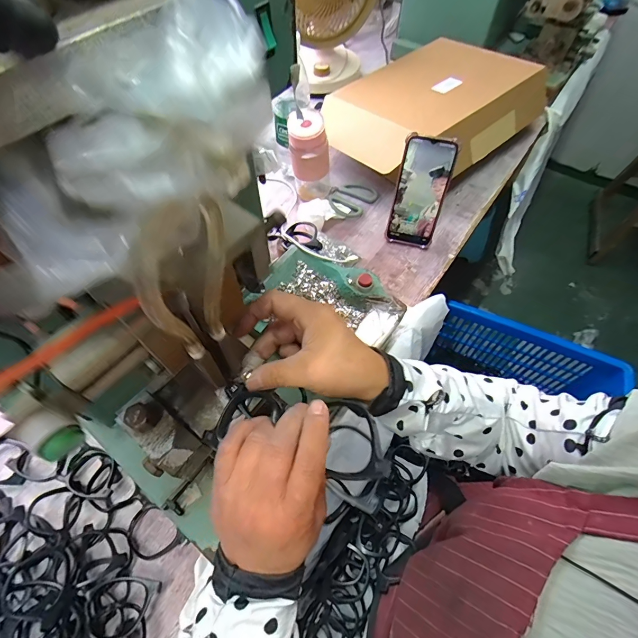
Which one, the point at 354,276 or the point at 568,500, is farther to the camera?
the point at 354,276

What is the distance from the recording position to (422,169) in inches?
21.52

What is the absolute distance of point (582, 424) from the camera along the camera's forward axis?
274 millimetres

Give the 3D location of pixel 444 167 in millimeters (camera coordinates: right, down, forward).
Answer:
(191, -230, 538)

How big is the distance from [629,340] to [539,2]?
127.3 cm

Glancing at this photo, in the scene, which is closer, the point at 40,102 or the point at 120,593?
the point at 40,102

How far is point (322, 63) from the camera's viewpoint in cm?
83.7

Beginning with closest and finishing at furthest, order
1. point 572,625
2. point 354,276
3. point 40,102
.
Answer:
1. point 40,102
2. point 572,625
3. point 354,276

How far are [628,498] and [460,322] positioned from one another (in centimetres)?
84.2

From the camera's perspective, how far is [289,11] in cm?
24.7

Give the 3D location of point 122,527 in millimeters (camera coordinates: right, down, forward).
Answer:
(-218, 232, 395)

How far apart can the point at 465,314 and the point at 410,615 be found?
82.4 cm

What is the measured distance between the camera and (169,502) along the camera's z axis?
366mm

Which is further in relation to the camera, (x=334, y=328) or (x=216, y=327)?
(x=334, y=328)

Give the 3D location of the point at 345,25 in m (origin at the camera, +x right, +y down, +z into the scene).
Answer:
(0.059, -0.644, 0.779)

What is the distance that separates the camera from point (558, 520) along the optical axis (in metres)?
0.23

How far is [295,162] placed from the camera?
59.7 cm

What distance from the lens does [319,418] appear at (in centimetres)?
22.3

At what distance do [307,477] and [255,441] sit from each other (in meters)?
0.04

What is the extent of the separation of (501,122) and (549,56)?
1.031 ft

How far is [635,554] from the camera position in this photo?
19.1 cm

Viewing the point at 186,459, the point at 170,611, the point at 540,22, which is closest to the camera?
the point at 186,459

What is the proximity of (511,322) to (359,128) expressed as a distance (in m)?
0.61
